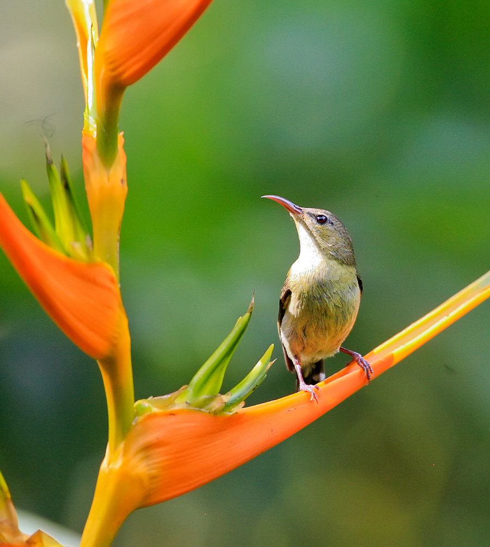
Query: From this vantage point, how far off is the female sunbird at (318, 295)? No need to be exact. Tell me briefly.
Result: 12 in from the camera.
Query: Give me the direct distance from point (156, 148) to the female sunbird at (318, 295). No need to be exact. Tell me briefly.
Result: 4 in
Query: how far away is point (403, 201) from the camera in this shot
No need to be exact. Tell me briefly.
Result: About 16 in.
